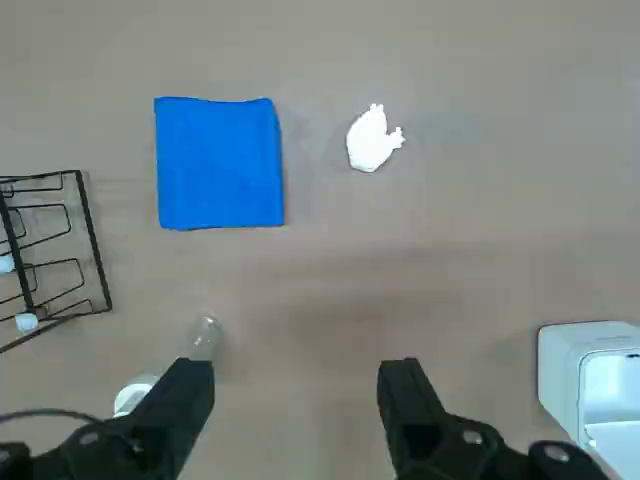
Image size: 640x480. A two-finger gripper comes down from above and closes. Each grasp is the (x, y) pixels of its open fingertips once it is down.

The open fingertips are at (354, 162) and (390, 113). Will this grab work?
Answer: No

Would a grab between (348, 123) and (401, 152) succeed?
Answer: Yes

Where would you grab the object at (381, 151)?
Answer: [[349, 118], [390, 162]]

